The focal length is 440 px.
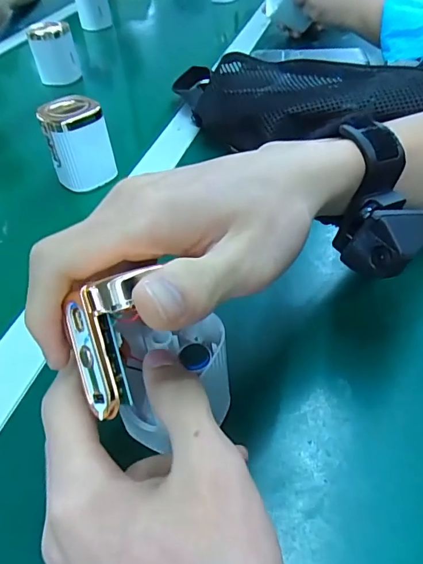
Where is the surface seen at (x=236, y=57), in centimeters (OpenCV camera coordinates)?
(2.7, -23.9, 47.0)

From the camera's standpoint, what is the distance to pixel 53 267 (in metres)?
0.161

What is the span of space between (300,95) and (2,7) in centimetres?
79.1

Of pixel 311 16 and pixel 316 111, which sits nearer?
pixel 316 111

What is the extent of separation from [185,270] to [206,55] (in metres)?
1.004

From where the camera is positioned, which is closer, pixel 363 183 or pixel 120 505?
pixel 120 505

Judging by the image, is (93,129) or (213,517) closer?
(213,517)

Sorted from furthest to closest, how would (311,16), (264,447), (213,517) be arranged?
(311,16) > (264,447) > (213,517)

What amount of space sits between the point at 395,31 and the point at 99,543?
0.606 m

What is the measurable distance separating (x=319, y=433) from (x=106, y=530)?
13.5 cm

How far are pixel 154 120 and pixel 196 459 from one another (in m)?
0.950

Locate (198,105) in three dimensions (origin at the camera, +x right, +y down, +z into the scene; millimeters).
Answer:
(-15, -200, 500)

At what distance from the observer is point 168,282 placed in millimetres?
141

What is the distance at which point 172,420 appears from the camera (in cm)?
16.3

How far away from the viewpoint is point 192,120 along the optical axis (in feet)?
1.671

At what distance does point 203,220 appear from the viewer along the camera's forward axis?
0.562ft

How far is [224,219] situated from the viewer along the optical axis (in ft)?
0.568

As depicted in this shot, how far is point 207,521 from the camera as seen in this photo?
14.2cm

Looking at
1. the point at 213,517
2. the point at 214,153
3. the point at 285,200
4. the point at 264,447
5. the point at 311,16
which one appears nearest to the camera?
the point at 213,517

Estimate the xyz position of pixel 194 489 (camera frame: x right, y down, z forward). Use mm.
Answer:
(-6, 70, 149)

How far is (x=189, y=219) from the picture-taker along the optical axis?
0.556 feet

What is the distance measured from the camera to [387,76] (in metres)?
0.392
